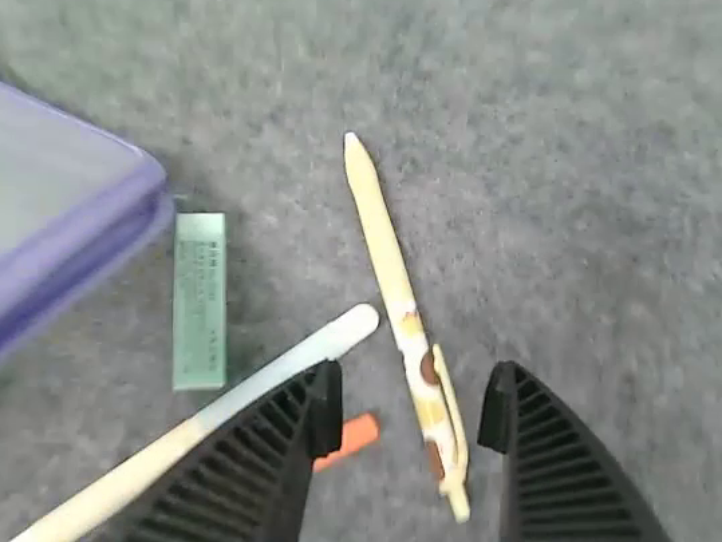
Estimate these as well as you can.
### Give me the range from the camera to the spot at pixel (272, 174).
approx. 236 millimeters

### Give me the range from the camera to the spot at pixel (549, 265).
approx. 237 millimeters

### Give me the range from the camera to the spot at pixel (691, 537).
approx. 216 millimeters

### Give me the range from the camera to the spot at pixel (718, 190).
approx. 253 millimeters

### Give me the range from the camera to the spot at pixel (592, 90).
approx. 260 millimeters

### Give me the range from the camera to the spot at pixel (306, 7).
approx. 258 millimeters

